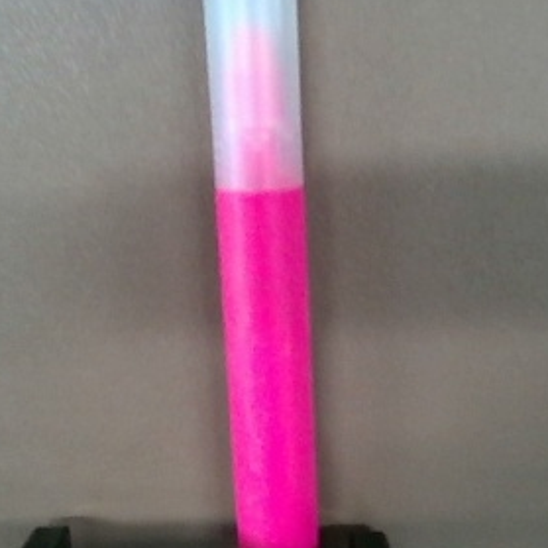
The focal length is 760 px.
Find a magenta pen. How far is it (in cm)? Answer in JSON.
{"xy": [250, 0], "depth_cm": 11.9}
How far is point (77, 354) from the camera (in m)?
0.15
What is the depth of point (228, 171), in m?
0.12
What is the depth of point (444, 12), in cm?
13.1
